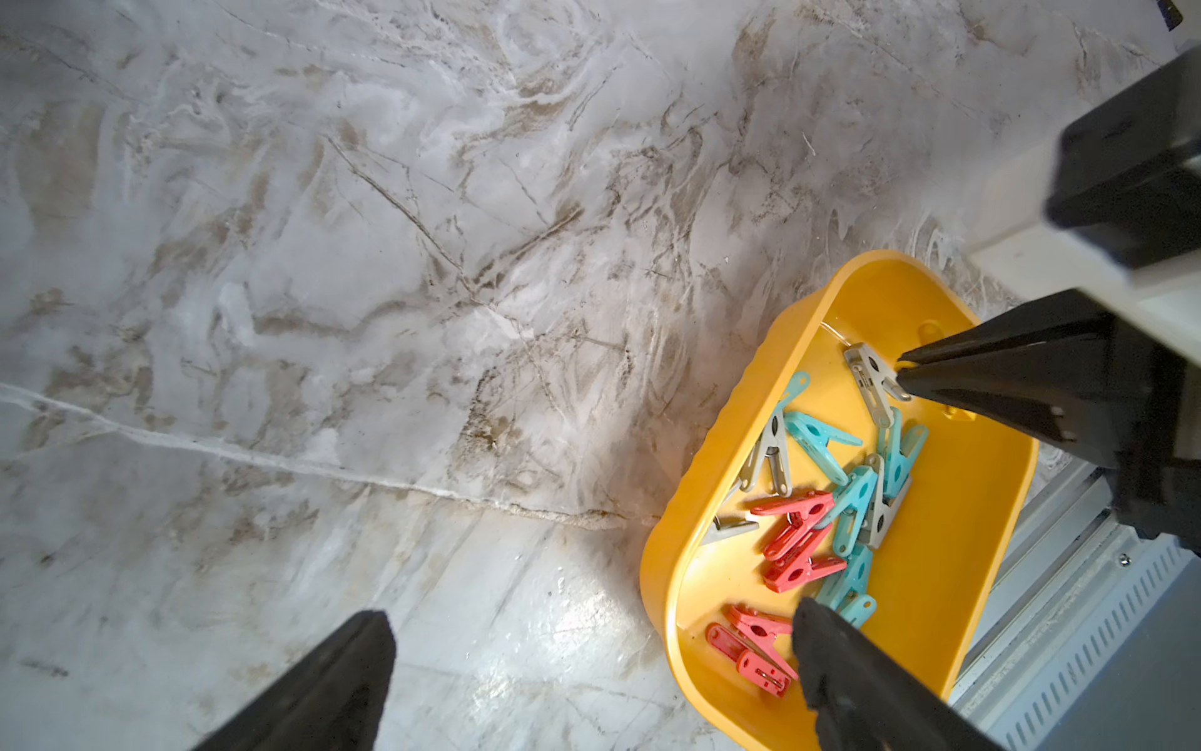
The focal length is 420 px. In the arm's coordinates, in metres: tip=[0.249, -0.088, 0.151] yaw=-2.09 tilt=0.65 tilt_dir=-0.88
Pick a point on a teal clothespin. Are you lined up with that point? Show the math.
Teal clothespin: at (810, 431)
Where the gripper would land if lowered vertically: (530, 521)
Gap right in the image ≈ 0.178 m
Gap up in the image ≈ 0.044 m
Image right, in the arm's axes = (cos(yaw), sin(yaw)) = (cos(-2.09), sin(-2.09)) = (-0.496, -0.868)
Image up, in the arm's axes = (-sin(yaw), cos(yaw)) = (0.868, -0.496)
Move = gap right * image right + gap up * image up = 0.178 * (-0.496, -0.868) + 0.044 * (0.868, -0.496) = (-0.050, -0.176) m
Goal = tip + move = (0.249, -0.088) + (-0.050, -0.176) = (0.199, -0.264) m
Length of the move = sqrt((-0.050)^2 + (-0.176)^2) = 0.183 m
Lined up (within 0.02 m)? 0.183 >= 0.02, so no
